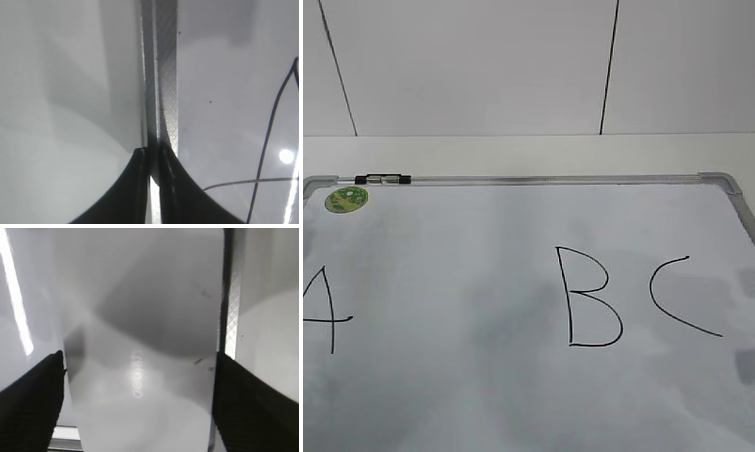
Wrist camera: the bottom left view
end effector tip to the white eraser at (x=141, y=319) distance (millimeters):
34
